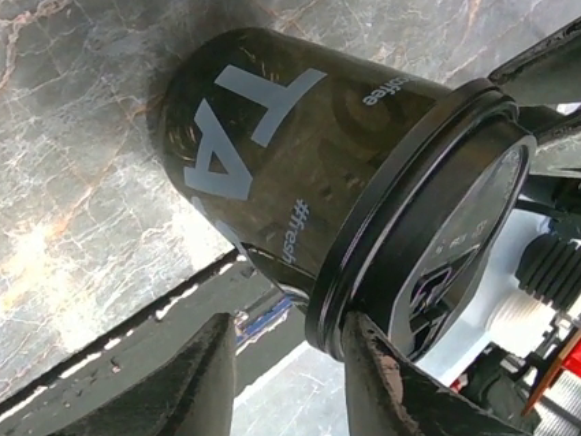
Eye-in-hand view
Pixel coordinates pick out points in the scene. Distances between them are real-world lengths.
Between point column 313, row 373 and point column 276, row 171, the distance is 30.1 cm.
Between point column 276, row 171 and point column 336, row 239, the one closer to the camera is point column 336, row 239.
Between point column 12, row 103 and point column 369, row 32, the one closer to the camera is point column 12, row 103.
Point column 291, row 387 is farther from the camera than point column 416, row 282 by 26.9 cm.
The camera depth at point column 313, row 373 is 43.1 cm.
